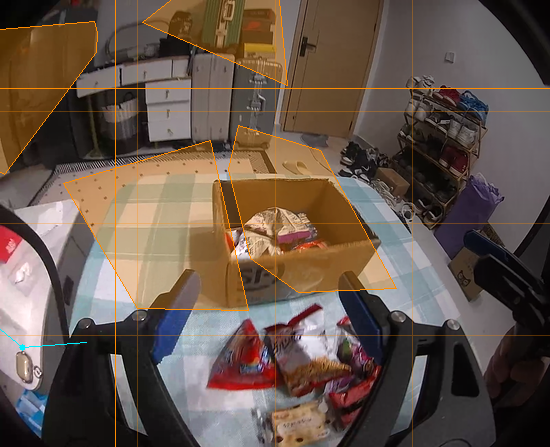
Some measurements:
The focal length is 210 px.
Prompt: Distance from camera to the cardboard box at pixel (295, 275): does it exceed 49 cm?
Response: No

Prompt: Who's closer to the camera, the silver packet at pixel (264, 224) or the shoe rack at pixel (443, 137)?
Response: The silver packet

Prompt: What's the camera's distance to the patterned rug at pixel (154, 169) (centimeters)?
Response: About 148.3 cm

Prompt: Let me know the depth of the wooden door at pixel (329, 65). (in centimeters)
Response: About 191.1 cm

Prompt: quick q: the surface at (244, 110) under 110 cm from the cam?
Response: No

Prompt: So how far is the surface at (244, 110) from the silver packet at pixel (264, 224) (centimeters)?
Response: About 150.8 cm

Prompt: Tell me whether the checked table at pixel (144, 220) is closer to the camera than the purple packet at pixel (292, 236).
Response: No

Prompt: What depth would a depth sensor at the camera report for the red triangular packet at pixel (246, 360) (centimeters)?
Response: About 19.7 cm

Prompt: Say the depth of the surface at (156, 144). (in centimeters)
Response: About 171.0 cm

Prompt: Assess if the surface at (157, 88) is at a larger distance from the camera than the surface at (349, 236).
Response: Yes

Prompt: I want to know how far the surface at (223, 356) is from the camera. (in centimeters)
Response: About 22.7 cm

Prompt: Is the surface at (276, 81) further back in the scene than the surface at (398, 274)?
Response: Yes

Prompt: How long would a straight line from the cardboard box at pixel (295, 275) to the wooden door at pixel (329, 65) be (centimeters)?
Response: About 254.4 cm

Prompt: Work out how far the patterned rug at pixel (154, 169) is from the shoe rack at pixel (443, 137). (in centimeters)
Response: About 245.9 cm

